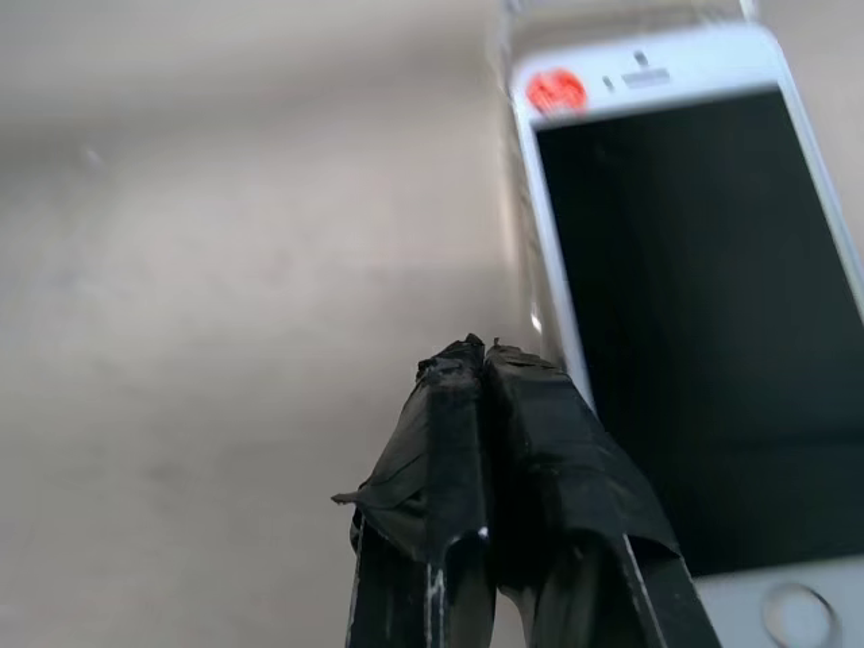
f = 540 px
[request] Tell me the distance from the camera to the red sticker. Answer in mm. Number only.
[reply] 119
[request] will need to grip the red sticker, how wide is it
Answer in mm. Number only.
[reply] 13
